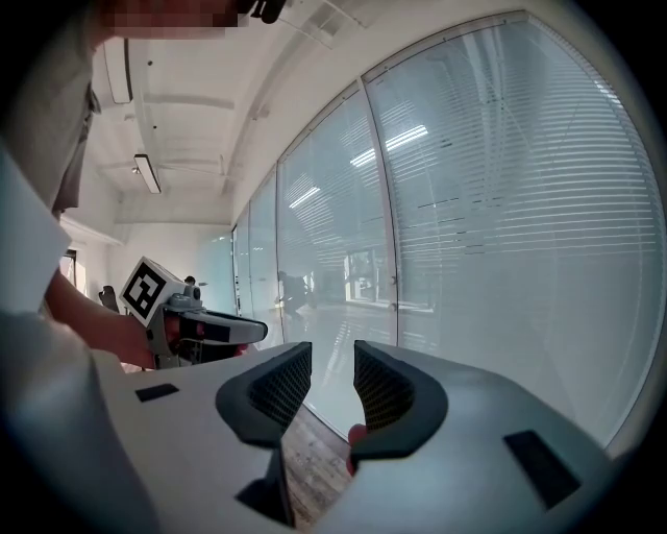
Relative to the camera, the spot at [315, 374] sits at a depth of 106.3 centimetres.
Comparing the spot at [198, 163] with the spot at [458, 286], the nearer to the camera is the spot at [458, 286].
The spot at [354, 223] appears at a camera distance of 75.7 centimetres.
Looking at the spot at [388, 296] and the spot at [188, 244], the one further back is the spot at [188, 244].
The distance separating the spot at [188, 244] and the spot at [198, 163] is roughly 193.2 centimetres.
Measured from the camera, the spot at [377, 141] is 62.1 centimetres away.
